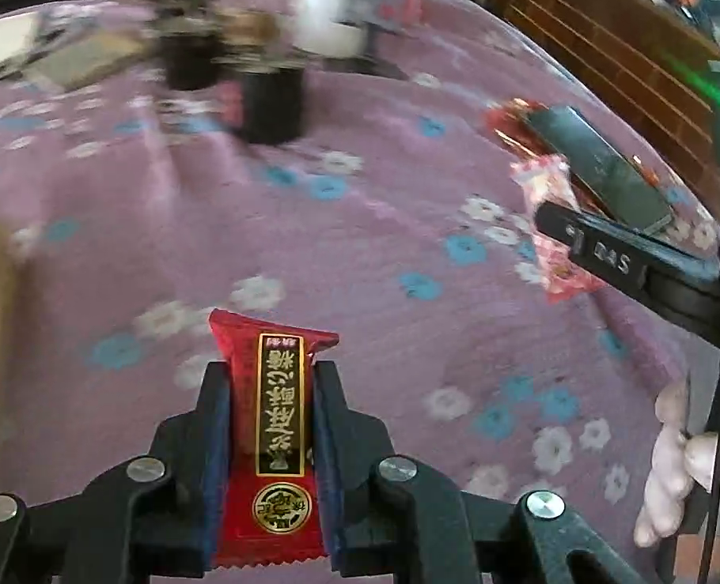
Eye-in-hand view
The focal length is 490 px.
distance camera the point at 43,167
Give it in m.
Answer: About 0.281 m.
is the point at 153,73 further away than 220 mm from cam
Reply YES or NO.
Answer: YES.
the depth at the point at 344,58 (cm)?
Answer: About 44.4 cm.
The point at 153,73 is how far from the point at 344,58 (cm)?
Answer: About 18.7 cm.
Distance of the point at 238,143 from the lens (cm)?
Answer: About 32.4 cm.
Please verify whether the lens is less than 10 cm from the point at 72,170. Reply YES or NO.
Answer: NO.
